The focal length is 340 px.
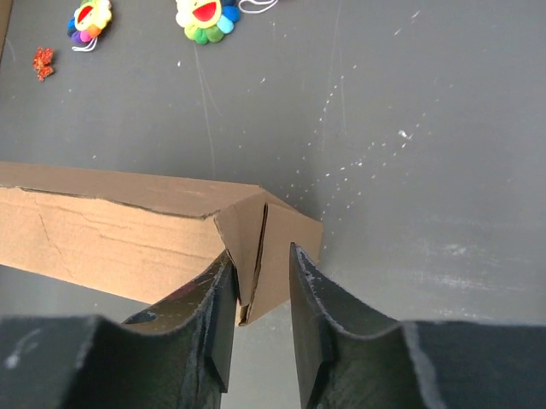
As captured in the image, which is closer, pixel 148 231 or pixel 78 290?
pixel 148 231

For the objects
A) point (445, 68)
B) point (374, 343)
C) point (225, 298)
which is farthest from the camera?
point (445, 68)

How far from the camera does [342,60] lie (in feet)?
1.13

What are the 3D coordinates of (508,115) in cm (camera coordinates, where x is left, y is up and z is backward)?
(-20.9, 8.2, -29.4)

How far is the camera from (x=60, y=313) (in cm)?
41.5

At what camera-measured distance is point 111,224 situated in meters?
0.17

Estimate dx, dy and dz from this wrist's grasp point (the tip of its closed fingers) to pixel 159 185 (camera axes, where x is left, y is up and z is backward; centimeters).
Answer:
(5.5, 3.2, -2.6)

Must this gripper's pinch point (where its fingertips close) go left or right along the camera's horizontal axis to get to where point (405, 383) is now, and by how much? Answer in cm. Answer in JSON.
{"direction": "right", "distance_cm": 1.7}

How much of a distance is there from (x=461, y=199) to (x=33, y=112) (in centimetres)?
54.8

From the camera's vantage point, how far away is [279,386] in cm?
32.9

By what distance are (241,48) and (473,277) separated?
0.33 metres

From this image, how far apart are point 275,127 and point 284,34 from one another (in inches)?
4.16

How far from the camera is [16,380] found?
29 millimetres

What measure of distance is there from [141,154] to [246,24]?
0.644 ft

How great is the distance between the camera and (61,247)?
19.0 cm

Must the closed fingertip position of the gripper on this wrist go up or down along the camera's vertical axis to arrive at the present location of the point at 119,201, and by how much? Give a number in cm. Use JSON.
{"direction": "up", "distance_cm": 2.3}

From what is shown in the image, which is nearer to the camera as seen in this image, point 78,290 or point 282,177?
point 282,177

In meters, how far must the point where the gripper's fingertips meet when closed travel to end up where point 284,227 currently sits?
0.04

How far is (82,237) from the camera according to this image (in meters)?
0.18

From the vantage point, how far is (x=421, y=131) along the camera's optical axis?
31.4 cm

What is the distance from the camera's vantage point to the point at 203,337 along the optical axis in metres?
0.06

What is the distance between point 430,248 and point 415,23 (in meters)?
0.22

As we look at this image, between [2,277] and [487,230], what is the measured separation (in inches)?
23.03

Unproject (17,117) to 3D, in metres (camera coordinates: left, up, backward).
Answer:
(0.366, 0.129, -0.473)

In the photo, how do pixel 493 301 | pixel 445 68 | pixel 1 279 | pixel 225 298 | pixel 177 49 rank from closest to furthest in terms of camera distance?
pixel 225 298
pixel 493 301
pixel 445 68
pixel 177 49
pixel 1 279

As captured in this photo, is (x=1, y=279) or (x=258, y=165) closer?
(x=258, y=165)

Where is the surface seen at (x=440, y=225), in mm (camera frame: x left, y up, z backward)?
(-152, -16, -302)
